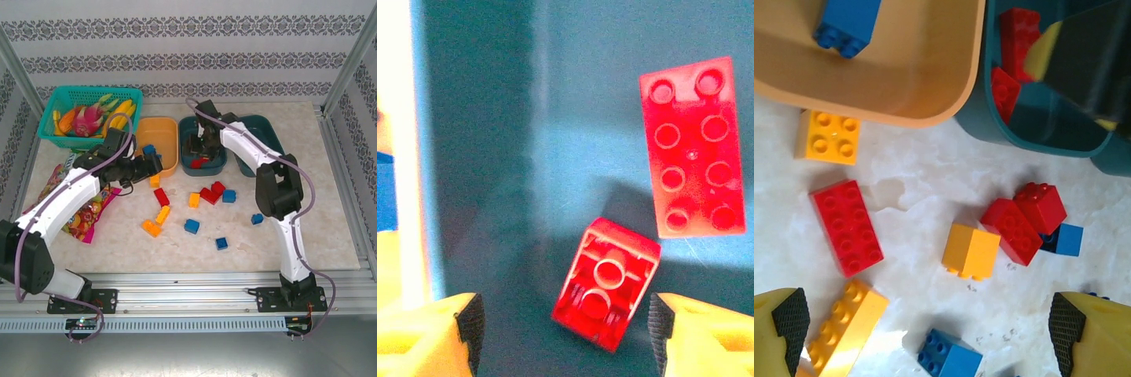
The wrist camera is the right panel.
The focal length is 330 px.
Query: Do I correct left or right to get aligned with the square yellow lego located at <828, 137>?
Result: left
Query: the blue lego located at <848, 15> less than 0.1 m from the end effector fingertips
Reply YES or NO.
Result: NO
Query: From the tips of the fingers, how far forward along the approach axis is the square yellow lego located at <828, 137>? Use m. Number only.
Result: 0.125
